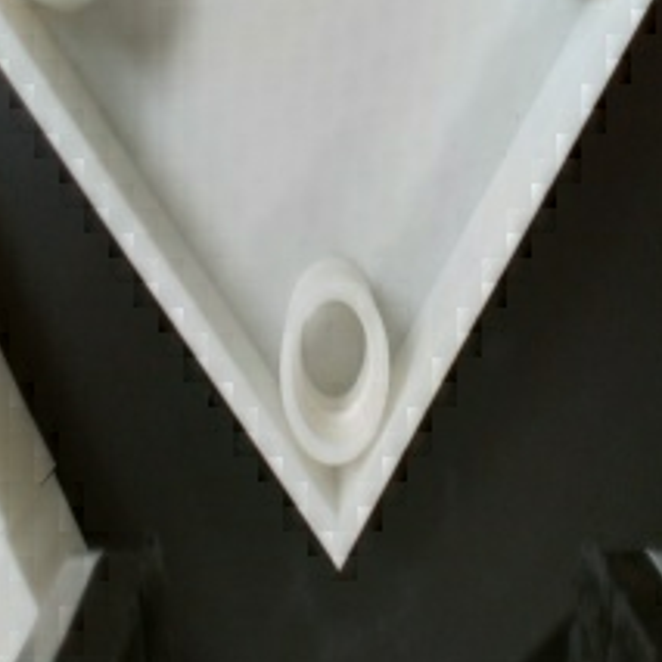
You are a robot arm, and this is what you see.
Q1. Estimate how far from the lens point [60, 94] is. [m]
A1. 0.148

Q2. Estimate how far from the lens the round socket located at [334, 365] is. [m]
A2. 0.174

Q3. Estimate how far from the lens the panel located at [327, 141] is. [m]
A3. 0.166

Q4. Estimate how far from the lens point [433, 520] is. [m]
A4. 0.183

Q5. Estimate how far from the lens point [648, 349] is. [m]
A5. 0.180

Q6. Estimate how far from the lens point [517, 76] is. [m]
A6. 0.166

